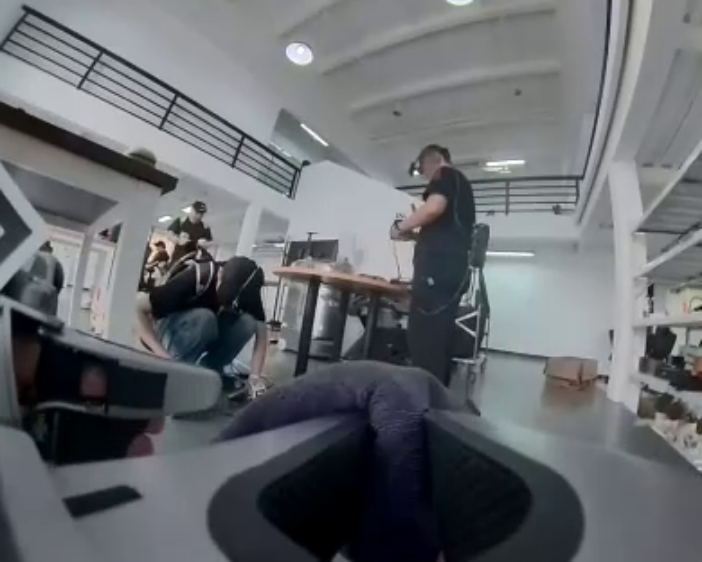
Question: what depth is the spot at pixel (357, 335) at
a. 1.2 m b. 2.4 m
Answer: b. 2.4 m

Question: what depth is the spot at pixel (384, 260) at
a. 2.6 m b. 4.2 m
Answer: b. 4.2 m

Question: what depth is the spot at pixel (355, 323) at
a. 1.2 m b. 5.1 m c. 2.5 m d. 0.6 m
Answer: c. 2.5 m

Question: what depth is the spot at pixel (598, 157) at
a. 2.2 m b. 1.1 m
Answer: a. 2.2 m

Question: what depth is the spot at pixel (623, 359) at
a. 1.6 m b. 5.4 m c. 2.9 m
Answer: a. 1.6 m

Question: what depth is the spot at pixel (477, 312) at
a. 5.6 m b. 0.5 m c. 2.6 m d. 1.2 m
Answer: c. 2.6 m

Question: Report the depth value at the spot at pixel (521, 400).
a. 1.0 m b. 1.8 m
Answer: b. 1.8 m

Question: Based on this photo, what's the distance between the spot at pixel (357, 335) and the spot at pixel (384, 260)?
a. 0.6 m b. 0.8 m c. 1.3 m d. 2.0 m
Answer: d. 2.0 m

